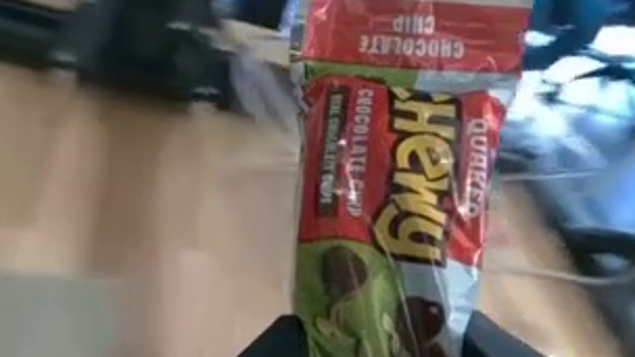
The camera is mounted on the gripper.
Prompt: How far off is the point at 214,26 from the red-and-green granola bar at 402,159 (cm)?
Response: 48.9 centimetres

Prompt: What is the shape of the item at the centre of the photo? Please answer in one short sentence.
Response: It is an elongated, roughly rectangular shape.

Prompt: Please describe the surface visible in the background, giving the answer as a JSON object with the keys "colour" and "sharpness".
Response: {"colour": "light brown", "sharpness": "blurred"}

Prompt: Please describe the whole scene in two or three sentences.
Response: A wrapped Quaker Chewy chocolate chip granola bar is held upright close to the camera, with dark gripper tips visible at the bottom edge. The wrapper is mainly red and green, with yellow lettering. Behind it, a light brown surface and various dark and bluish-white shapes appear blurred.

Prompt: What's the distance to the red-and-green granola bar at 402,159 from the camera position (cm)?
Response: 10.5 centimetres

